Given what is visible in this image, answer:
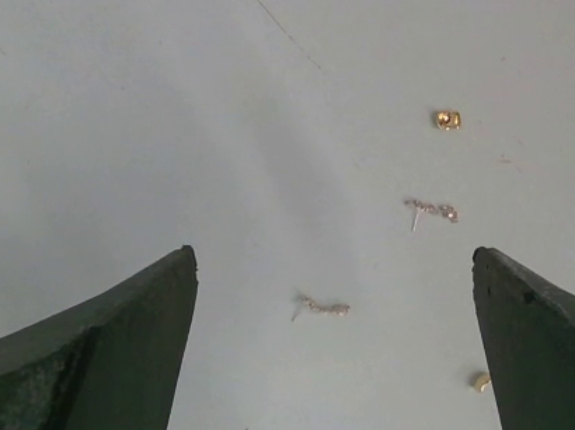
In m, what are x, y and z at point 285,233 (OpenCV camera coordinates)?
(0.000, 0.009, 0.273)

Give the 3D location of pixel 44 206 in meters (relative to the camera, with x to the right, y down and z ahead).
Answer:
(-0.113, -0.004, 0.266)

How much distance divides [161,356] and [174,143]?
0.529ft

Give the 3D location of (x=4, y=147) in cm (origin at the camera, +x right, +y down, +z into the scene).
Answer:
(-13.0, -3.1, 26.5)

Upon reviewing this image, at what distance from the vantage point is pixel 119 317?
0.102 m

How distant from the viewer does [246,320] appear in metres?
0.272

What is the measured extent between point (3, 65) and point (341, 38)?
161 mm

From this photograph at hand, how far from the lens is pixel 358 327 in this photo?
27.6 centimetres

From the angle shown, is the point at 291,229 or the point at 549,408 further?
the point at 291,229

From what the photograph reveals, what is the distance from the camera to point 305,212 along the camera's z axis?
274 millimetres

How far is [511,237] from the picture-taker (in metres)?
0.280

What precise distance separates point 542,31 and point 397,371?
197mm

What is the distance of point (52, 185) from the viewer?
266 mm

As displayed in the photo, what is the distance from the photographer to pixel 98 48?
26.7 cm

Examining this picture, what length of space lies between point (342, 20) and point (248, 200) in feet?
0.339

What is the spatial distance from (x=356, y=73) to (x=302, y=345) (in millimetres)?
139

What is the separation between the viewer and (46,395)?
7.8cm

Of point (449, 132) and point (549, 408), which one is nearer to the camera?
point (549, 408)

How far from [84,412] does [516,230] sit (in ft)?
0.806

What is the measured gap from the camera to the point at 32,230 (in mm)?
266
